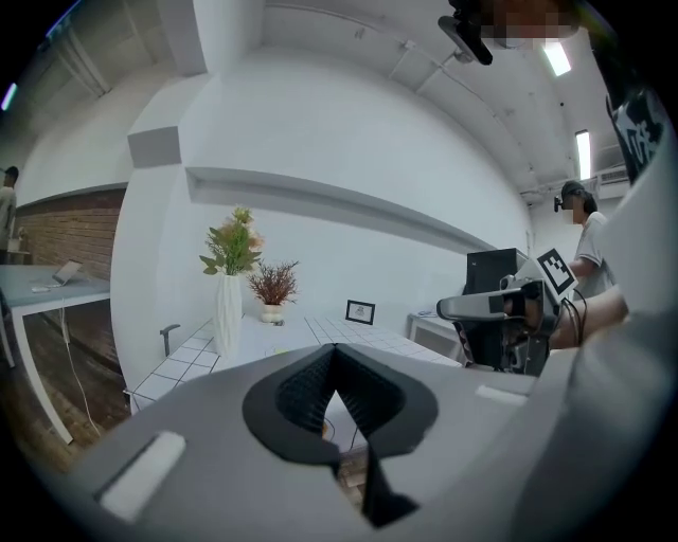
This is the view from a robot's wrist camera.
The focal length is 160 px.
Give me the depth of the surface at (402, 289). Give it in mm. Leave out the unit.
1135
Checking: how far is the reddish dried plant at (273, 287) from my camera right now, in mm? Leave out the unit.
645
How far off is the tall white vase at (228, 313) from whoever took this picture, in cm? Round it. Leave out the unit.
33
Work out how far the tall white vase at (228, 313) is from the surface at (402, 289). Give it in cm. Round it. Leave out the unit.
110
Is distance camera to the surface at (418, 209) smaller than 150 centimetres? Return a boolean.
true
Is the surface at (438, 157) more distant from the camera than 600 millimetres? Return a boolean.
true
